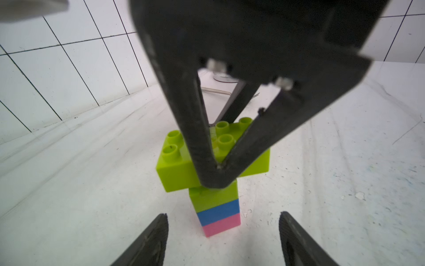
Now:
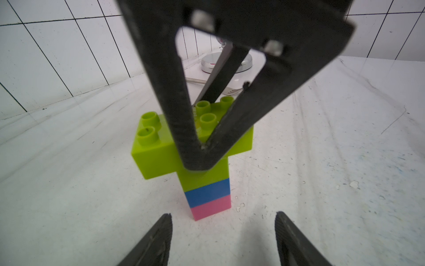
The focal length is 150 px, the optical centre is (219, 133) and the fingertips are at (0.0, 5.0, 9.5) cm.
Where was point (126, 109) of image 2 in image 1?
[145, 117]
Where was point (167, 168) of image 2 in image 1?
[186, 183]
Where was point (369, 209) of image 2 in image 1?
[374, 220]
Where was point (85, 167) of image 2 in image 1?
[112, 171]
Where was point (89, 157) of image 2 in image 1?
[114, 162]
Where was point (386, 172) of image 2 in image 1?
[394, 184]
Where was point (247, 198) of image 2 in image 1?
[254, 205]
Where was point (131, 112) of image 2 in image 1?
[149, 120]
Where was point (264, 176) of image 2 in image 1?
[271, 184]
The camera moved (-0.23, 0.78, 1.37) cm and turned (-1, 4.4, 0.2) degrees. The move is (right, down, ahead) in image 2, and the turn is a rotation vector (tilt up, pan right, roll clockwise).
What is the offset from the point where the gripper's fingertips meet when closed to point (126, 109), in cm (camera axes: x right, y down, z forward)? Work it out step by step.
Match in image 1: (145, 117)
Lens distortion: small
Corrected for the turn = (145, 117) rotated by (1, -4.4, -0.2) degrees = (130, 114)
Shift in y = 114 - 109 = 5 px, too small to triangulate
Depth by eye ≈ 26.4 cm
Right of the camera ≈ -16.5 cm
Down from the camera ≈ -4.0 cm
Offset = (right, down, depth) - fingertips = (-16.5, -4.0, 26.4) - (0.0, 5.0, 9.5) = (-16.5, -9.0, 16.9) cm
Between the fingers? no
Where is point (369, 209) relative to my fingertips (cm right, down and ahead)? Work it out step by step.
Match in image 1: (374, 220)
Lens distortion: small
Corrected for the turn = (374, 220) rotated by (1, -4.4, -0.2) degrees = (351, 210)
Shift in x = 351 - 369 = -18 px
Pixels from centre = 351 - 219 = 132 px
Depth = (focal length * move right - pixels from centre * move ahead) / shift = (150 * (-0.23) - 132 * 1.37) / (-18) = (-34.5 - 180.84) / (-18) = -215.34 / (-18) = 12.0 cm
Right of the camera ≈ 12.0 cm
Down from the camera ≈ 5.7 cm
Offset = (right, down, depth) - fingertips = (12.0, 5.7, 12.0) - (0.0, 5.0, 9.5) = (12.0, 0.7, 2.5) cm
Between the fingers? no
